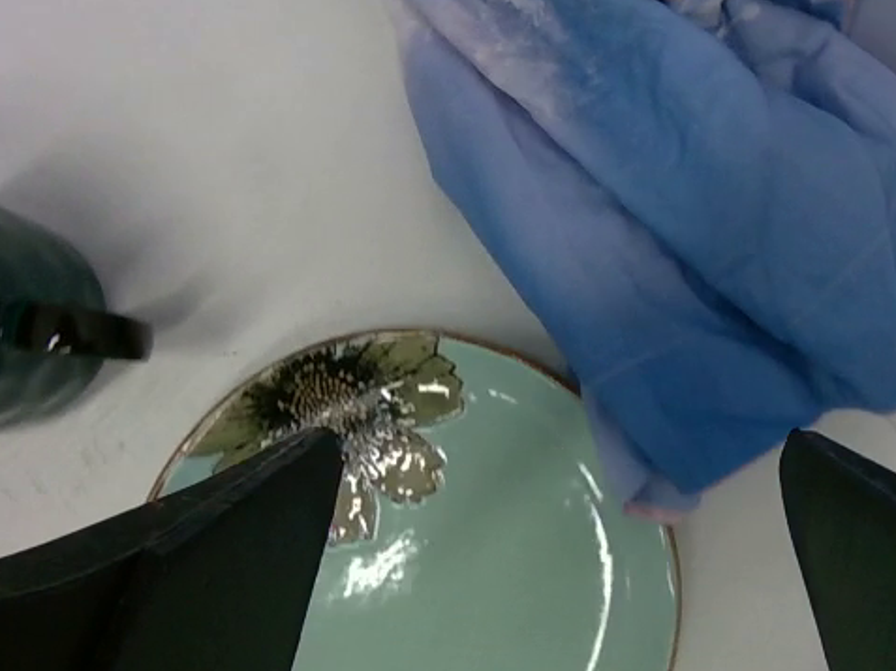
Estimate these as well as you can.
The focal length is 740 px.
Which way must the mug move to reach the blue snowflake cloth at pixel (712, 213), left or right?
Right.

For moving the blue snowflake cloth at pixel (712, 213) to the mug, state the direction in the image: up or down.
Down.

